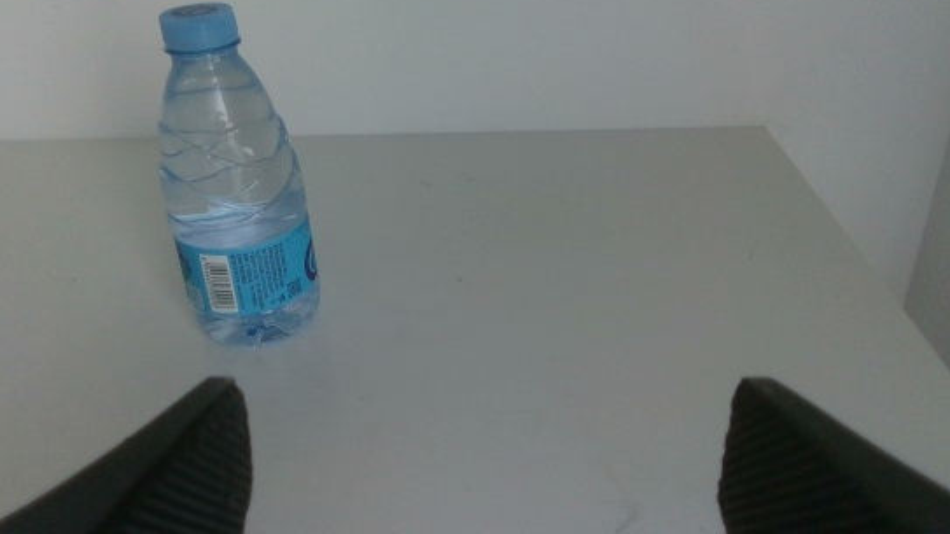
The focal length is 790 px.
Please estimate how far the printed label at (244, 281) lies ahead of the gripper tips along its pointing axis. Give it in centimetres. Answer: Around 24.9 cm forward.
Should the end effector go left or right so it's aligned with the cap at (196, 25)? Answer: For the cap at (196, 25), it's left.
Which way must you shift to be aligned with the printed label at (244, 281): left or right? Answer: Easy: left.
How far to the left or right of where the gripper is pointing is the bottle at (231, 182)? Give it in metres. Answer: 0.105 m left or so.
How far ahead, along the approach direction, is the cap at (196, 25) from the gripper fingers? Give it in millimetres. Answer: It's 239 mm.
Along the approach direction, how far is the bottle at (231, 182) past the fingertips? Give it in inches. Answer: Approximately 9.6 in.
